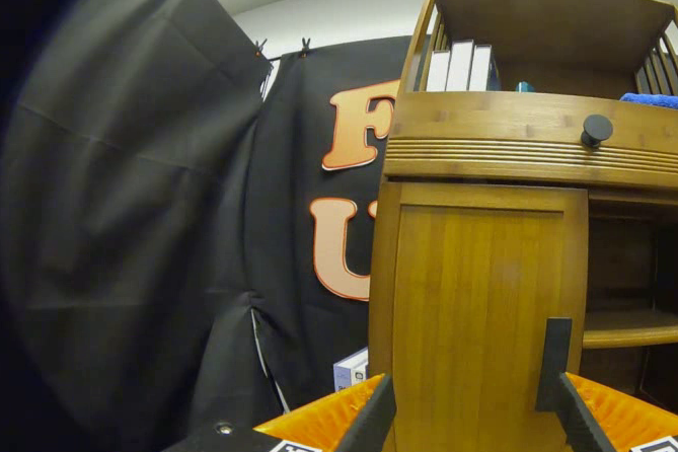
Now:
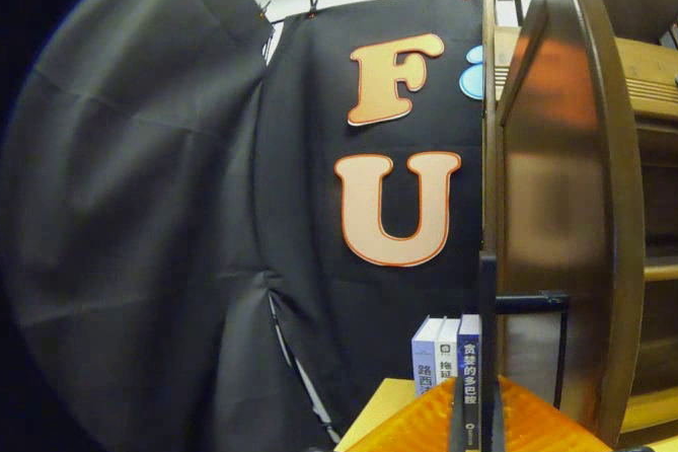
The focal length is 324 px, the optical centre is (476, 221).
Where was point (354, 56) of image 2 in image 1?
[333, 100]
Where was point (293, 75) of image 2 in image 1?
[284, 115]
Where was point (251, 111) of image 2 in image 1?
[245, 149]
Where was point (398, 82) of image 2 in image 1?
[368, 129]
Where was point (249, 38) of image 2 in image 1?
[247, 76]
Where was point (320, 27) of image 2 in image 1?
[310, 68]
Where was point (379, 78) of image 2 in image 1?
[352, 124]
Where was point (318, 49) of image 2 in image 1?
[307, 90]
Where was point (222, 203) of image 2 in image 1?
[215, 231]
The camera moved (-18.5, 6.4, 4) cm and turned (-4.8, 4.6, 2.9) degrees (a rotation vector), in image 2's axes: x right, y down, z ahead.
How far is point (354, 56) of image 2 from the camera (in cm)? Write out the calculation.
Same point in image 1: (333, 100)
Lens distortion: too large to triangulate
Depth by eye: about 78.4 cm
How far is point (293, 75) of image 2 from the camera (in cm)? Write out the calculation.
Same point in image 1: (284, 115)
Lens distortion: too large to triangulate
Depth by eye: about 77.1 cm
